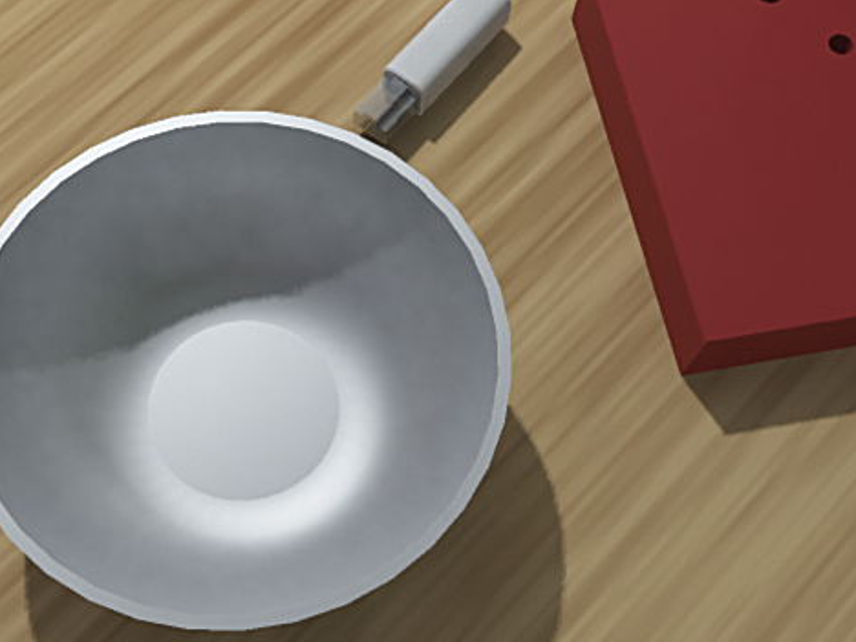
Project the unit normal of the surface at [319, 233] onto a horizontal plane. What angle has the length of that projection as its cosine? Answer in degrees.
roughly 43°

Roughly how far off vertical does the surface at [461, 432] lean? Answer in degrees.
roughly 26°

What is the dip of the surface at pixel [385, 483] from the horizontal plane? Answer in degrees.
roughly 41°

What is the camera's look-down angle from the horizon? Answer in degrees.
roughly 65°

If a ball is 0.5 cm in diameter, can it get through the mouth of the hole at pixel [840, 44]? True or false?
true

